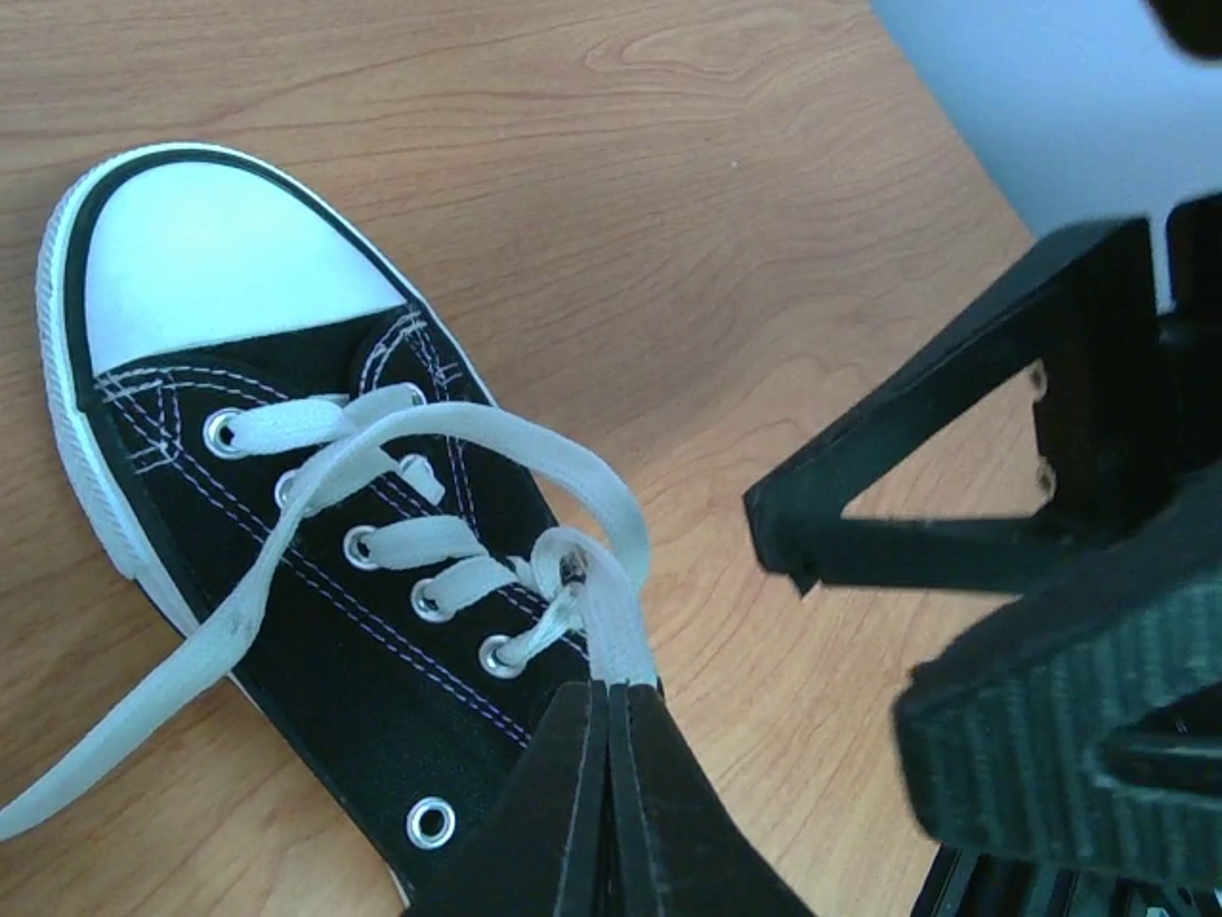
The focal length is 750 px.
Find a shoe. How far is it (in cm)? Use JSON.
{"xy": [294, 459], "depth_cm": 14.4}
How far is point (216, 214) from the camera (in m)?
0.157
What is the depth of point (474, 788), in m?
0.143
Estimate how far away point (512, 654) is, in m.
0.140
